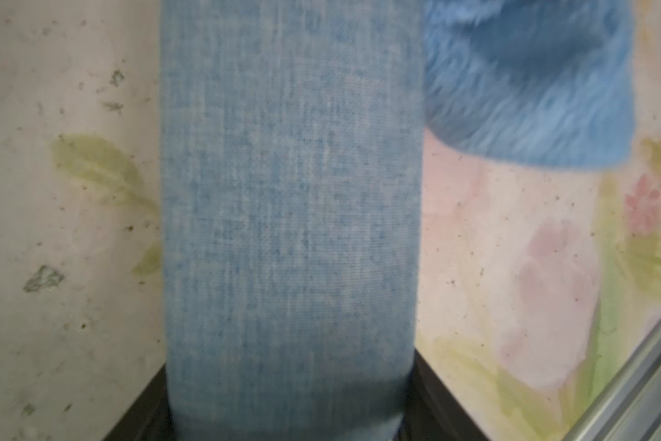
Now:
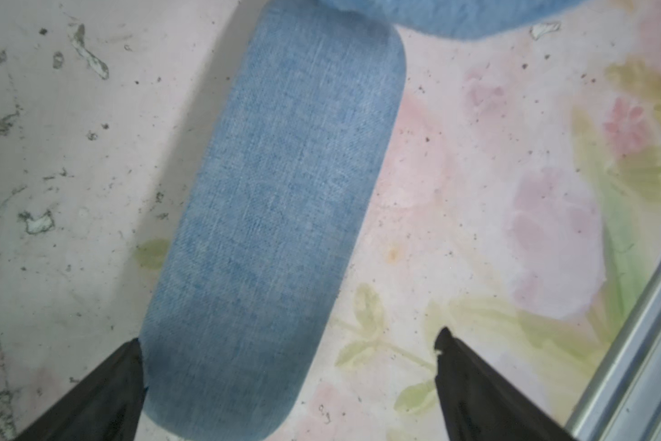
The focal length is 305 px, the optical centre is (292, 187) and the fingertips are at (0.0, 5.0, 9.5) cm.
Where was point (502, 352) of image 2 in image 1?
[472, 411]
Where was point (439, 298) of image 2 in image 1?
[426, 331]
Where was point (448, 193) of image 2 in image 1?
[469, 212]
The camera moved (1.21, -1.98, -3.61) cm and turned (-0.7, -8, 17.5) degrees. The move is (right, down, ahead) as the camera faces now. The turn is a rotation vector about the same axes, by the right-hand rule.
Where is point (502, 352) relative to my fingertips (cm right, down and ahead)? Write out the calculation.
Same point in image 1: (472, 411)
Lens distortion: small
Without the rotation = (472, 411) rotated by (0.7, 8, -17.5) degrees = (601, 353)
Parallax in x = 601 - 502 = 99 px
Pixels from centre = 601 - 292 = 309 px
Depth = (focal length * move right - pixels from centre * move ahead) / parallax = (305 * 1.21 - 309 * (-3.61)) / 99 = (369.05 - (-1115.49)) / 99 = 1484.54 / 99 = 15.0 cm
Right of the camera ≈ 10.3 cm
Down from the camera ≈ 7.6 cm
Offset = (right, down, depth) - fingertips = (10.3, 7.6, 15.0) - (0.0, 5.0, 9.5) = (10.3, 2.6, 5.5) cm
Between the fingers? no
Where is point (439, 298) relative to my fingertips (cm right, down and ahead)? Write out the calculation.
Same point in image 1: (426, 331)
Lens distortion: small
Without the rotation = (426, 331) rotated by (0.7, 8, -17.5) degrees = (520, 281)
Parallax in x = 520 - 439 = 81 px
Pixels from centre = 520 - 292 = 228 px
Depth = (focal length * move right - pixels from centre * move ahead) / parallax = (305 * 1.21 - 228 * (-3.61)) / 81 = (369.05 - (-823.08)) / 81 = 1192.13 / 81 = 14.7 cm
Right of the camera ≈ 7.1 cm
Down from the camera ≈ 5.0 cm
Offset = (right, down, depth) - fingertips = (7.1, 5.0, 14.7) - (0.0, 5.0, 9.5) = (7.1, 0.0, 5.2) cm
Between the fingers? no
